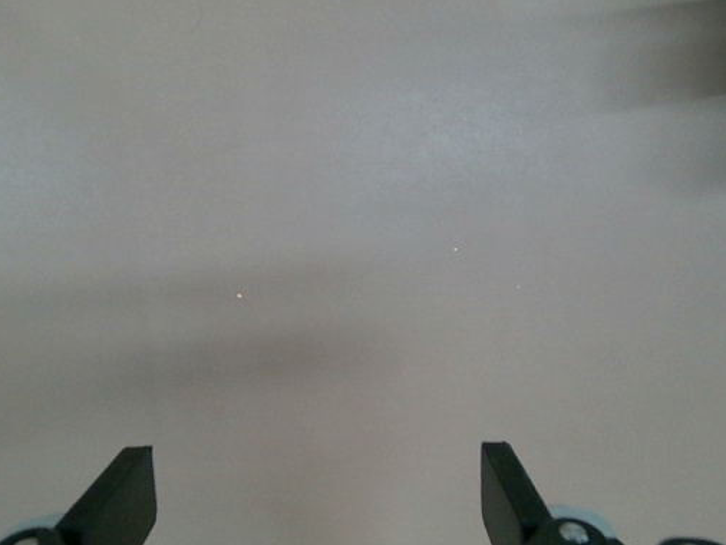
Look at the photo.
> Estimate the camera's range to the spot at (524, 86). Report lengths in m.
0.589 m
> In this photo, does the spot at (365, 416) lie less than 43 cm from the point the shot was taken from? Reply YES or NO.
NO
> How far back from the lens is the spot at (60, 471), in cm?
66.0 cm
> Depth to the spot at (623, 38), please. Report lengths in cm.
58.0 cm
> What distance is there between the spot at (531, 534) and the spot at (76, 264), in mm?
622 mm
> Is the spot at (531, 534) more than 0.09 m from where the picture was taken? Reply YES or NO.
YES
